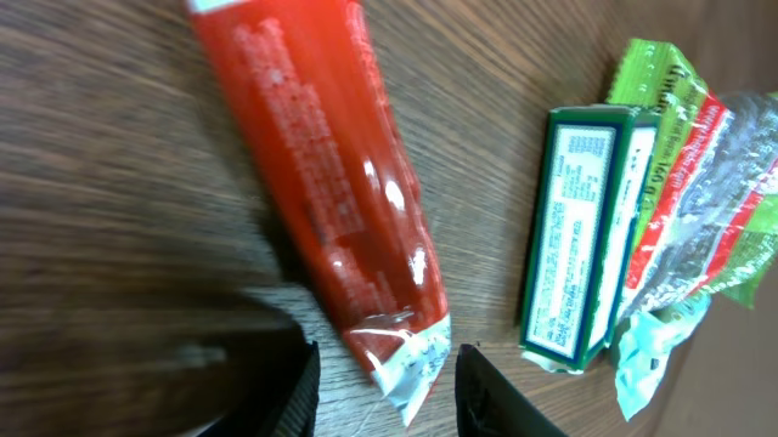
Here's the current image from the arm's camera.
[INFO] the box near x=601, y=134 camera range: 12.4 centimeters
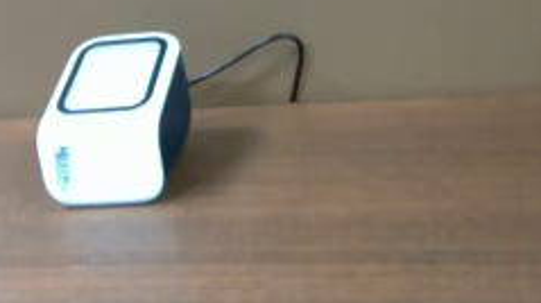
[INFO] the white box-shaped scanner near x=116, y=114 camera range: 50.4 centimeters
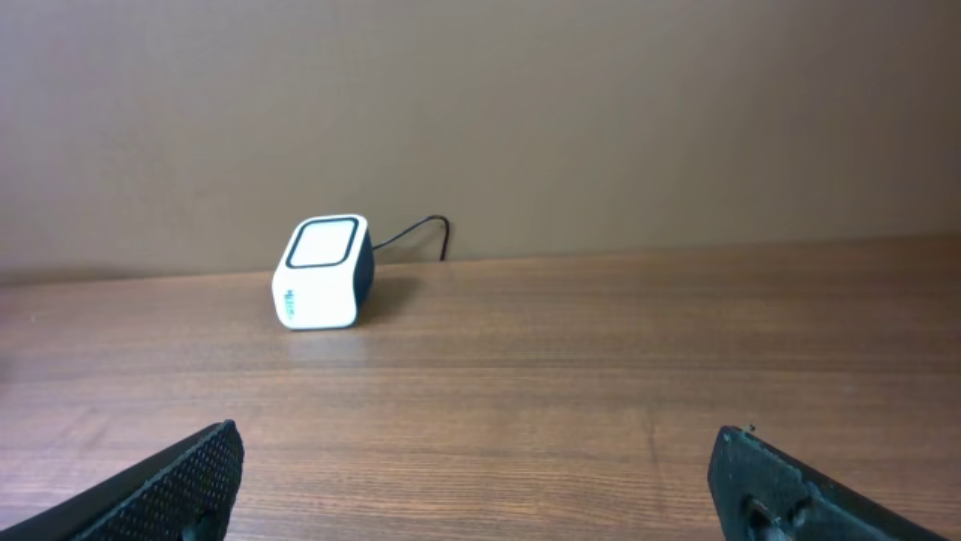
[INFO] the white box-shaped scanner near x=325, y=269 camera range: 50.1 centimeters
